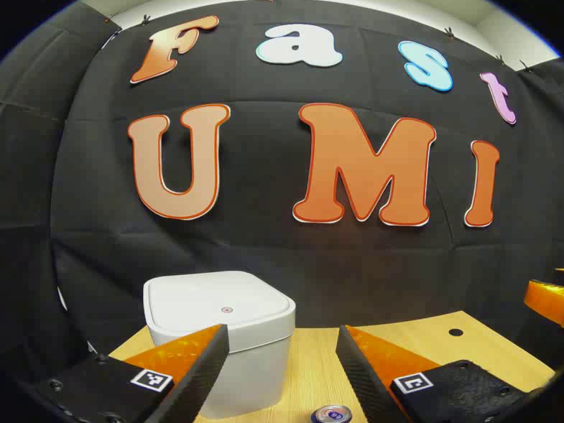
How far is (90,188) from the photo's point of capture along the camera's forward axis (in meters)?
0.49

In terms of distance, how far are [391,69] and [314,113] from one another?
1.029ft

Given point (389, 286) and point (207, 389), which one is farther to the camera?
point (389, 286)

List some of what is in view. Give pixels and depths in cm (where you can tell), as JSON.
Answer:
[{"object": "wood-grain worktop", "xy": [303, 373], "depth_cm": 42.4}, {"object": "pop can", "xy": [330, 421]}, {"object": "squarish white plastic bin", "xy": [249, 370], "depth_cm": 26.2}]

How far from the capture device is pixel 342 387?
362 millimetres

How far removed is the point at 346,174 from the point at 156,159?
47.2 cm

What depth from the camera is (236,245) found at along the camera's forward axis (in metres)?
0.56

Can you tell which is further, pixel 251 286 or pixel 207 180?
pixel 207 180

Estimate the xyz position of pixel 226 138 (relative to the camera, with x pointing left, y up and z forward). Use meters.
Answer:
(0.130, 0.194, 0.506)

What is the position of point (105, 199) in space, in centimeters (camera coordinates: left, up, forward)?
(49.7, 4.6, 50.9)

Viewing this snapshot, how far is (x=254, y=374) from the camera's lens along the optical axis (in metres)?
0.27

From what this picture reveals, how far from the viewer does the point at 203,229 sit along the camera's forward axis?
0.55 m

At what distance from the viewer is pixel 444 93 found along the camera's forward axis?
18.84 inches

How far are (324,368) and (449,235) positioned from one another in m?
0.54

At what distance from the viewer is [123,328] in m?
0.56

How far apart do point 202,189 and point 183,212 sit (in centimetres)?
8.6

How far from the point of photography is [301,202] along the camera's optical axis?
52.6 cm
